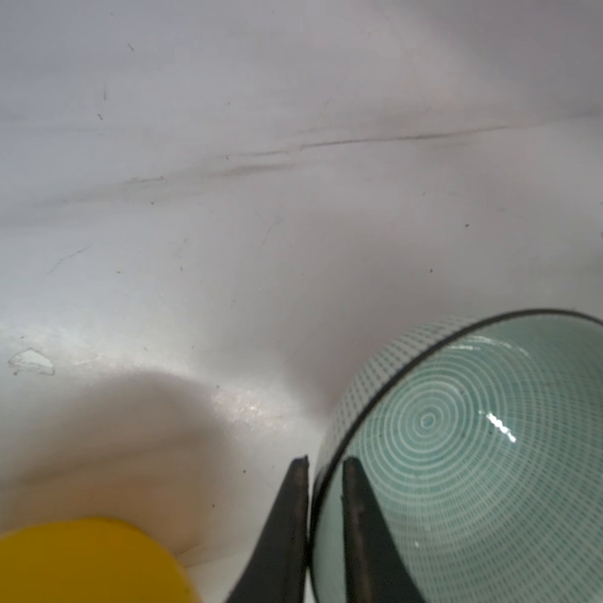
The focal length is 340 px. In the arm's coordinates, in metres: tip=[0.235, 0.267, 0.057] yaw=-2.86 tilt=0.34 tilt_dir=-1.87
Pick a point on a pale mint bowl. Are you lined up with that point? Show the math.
Pale mint bowl: at (478, 443)
Where the gripper would land: (297, 396)
Offset right in the image ~ 0.069 m
Offset up in the image ~ -0.016 m
Image right, in the arm's axes = (cos(yaw), sin(yaw)) = (cos(-2.86), sin(-2.86)) = (-0.961, -0.278)
Image up, in the arm's axes = (-sin(yaw), cos(yaw)) = (0.278, -0.961)
Move = offset right * image right + offset up * image up = 0.069 * (-0.961, -0.278) + (-0.016) * (0.278, -0.961) = (-0.071, -0.004) m
Target = tip + move = (0.235, 0.267) + (-0.071, -0.004) = (0.164, 0.263) m
Distance to move = sqrt((-0.071)**2 + (-0.004)**2) = 0.071 m
Lined up (within 0.02 m)? 0.071 >= 0.02, so no
